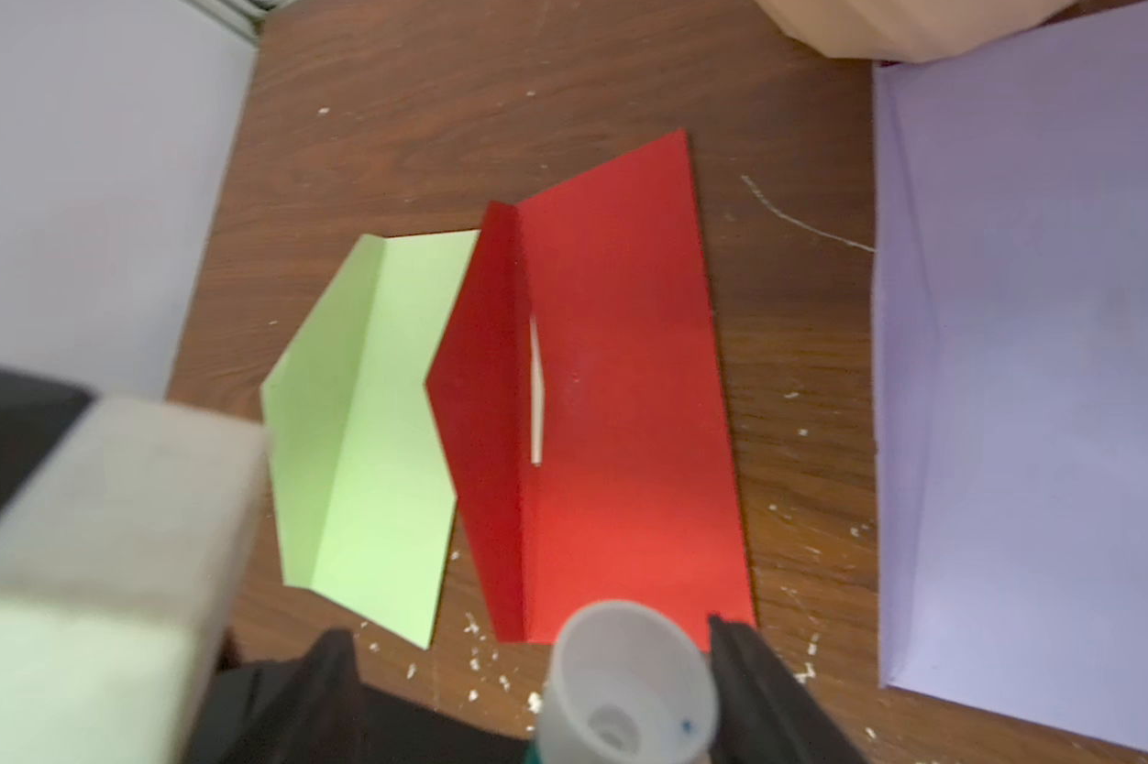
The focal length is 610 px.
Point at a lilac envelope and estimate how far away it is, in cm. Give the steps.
Position in the image: (1110, 379)
Opposite edges: (1119, 8), (1119, 744)
Size in pixels = 744 - 8 = 736 px
Actual size ≈ 23.1 cm
Distance from the camera = focal length × actual size / size in pixels = 610 × 23.1 / 736 = 19.1 cm
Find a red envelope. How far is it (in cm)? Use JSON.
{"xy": [613, 407], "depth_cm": 31.5}
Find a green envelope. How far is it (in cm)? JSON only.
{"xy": [358, 454], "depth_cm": 41.9}
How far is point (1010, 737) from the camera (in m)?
0.194
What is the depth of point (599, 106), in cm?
37.0
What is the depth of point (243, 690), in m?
0.092
